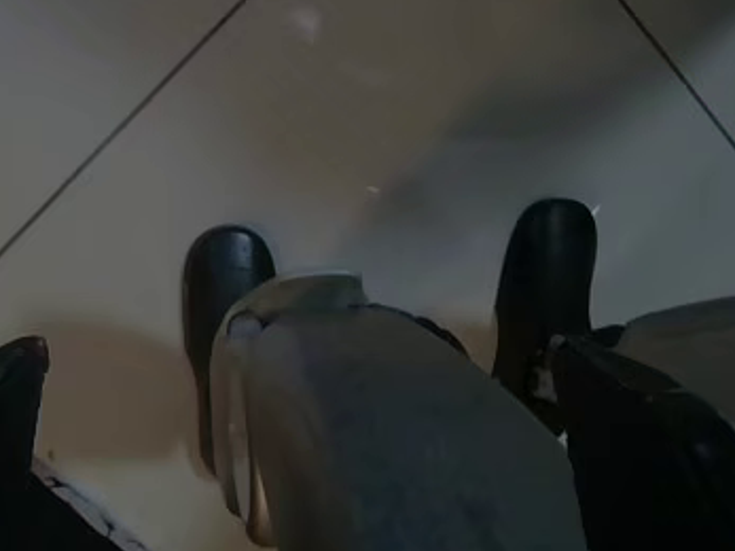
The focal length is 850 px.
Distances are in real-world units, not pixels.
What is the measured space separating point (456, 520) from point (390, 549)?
13mm

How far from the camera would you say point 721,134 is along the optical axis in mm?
664

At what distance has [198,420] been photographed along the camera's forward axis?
1.963ft

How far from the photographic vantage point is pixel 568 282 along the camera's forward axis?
2.109 feet

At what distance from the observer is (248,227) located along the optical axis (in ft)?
1.97

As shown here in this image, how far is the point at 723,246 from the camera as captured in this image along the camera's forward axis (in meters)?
0.68

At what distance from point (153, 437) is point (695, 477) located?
55.0 centimetres

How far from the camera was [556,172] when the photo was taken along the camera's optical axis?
64.2 cm

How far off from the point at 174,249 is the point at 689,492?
0.53 m

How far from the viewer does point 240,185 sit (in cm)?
59.7

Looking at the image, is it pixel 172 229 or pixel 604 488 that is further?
pixel 172 229

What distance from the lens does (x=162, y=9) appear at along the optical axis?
558 mm

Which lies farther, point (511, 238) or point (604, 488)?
point (511, 238)

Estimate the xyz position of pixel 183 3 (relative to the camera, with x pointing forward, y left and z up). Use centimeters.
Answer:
(56.1, 12.3, 18.2)

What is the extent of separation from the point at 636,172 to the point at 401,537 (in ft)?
1.85

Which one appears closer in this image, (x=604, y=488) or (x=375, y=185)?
(x=604, y=488)

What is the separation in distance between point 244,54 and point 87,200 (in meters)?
0.15

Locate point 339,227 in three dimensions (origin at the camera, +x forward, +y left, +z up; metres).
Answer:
(0.620, 0.021, 0.034)

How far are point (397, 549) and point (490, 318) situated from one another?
513 mm

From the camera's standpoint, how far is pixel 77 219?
56.4 cm

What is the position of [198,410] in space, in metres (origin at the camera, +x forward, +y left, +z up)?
(0.601, 0.121, -0.097)
